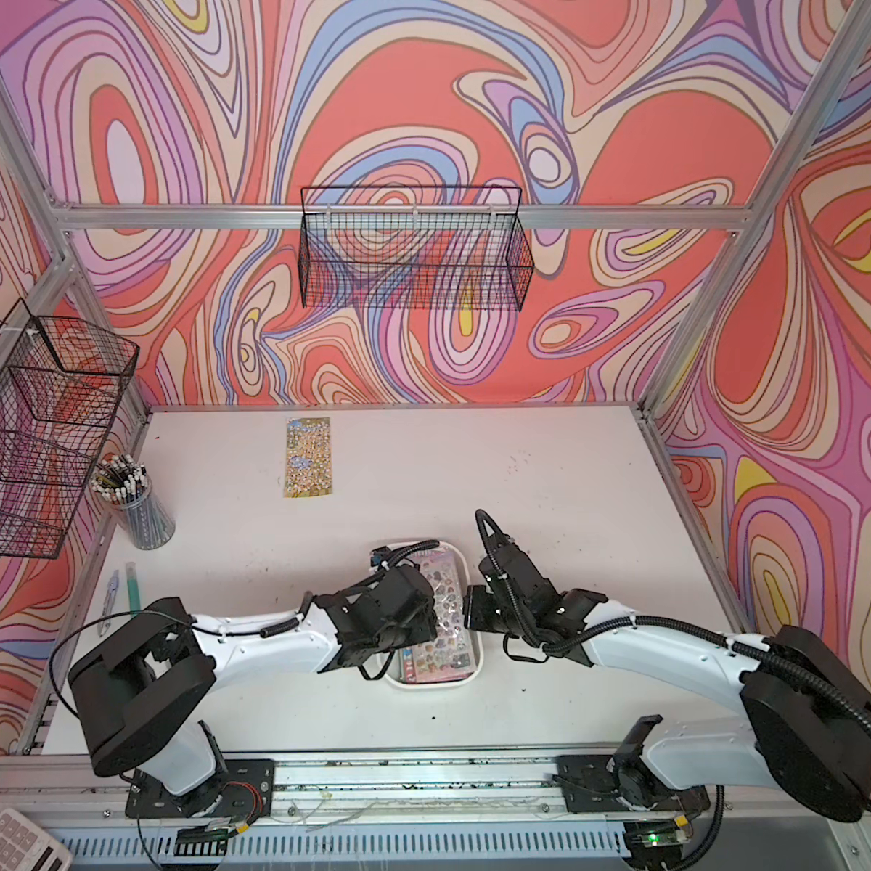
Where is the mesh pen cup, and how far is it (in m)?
(150, 527), 0.957 m
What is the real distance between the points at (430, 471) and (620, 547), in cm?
38.8
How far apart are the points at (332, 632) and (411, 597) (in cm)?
11.9
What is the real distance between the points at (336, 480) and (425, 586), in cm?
45.4
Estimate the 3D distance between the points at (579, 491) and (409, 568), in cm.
54.8
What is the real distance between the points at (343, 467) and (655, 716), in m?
0.682
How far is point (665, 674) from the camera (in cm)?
53.6
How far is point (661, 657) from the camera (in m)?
0.525
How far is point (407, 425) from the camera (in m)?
1.210
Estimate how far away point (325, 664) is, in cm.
59.7
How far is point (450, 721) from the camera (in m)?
0.808
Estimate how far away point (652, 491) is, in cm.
109.0
